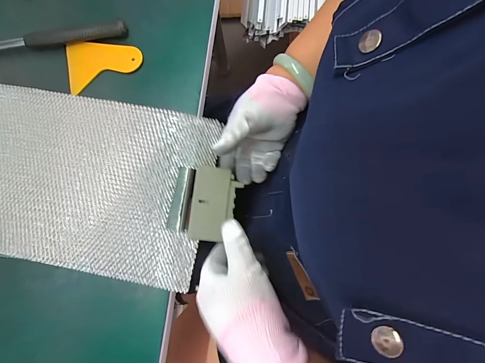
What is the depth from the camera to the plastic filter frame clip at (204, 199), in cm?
33.5
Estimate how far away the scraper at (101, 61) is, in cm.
38.0
